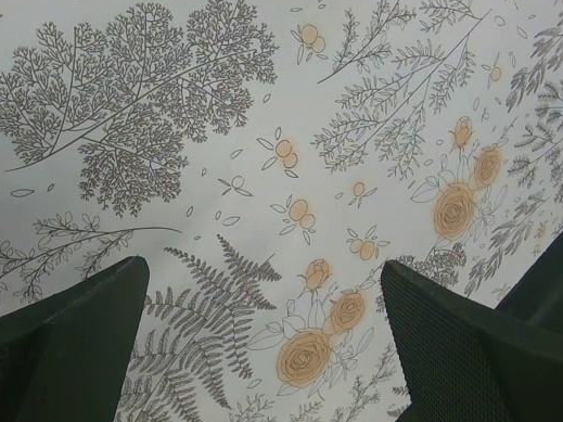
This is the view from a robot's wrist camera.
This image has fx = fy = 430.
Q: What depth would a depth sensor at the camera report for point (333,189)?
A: Point (333,189) sits about 25.4 cm away.
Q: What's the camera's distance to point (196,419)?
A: Around 24.4 cm.
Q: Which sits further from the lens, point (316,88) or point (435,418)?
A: Point (316,88), by depth.
